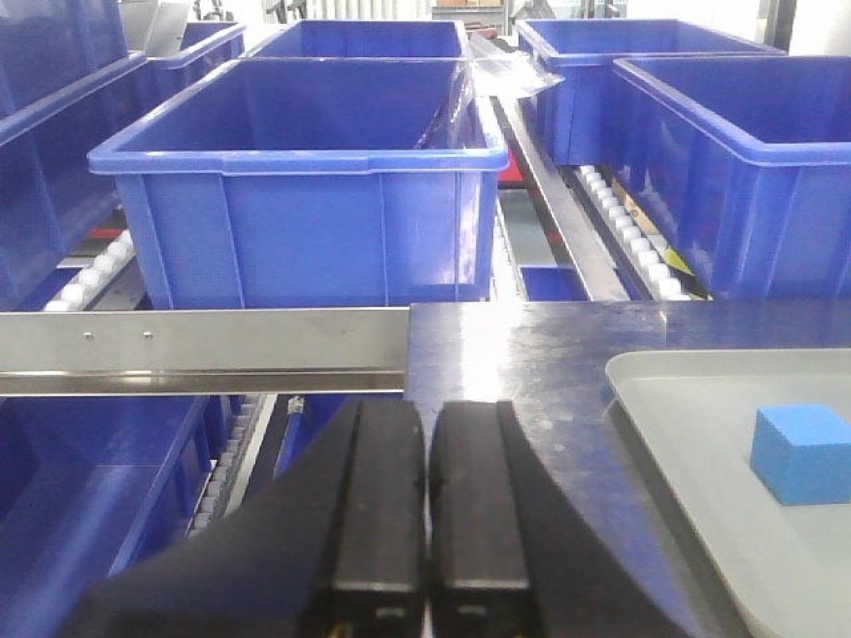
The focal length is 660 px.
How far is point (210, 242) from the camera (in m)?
0.588
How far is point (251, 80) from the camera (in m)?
0.965
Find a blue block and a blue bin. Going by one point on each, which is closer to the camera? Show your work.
Blue block: at (802, 441), depth ≈ 30.4 cm
Blue bin: at (279, 186), depth ≈ 55.9 cm
Compare the depths: 30.4 < 55.9
Answer: blue block
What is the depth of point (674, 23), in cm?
132.1
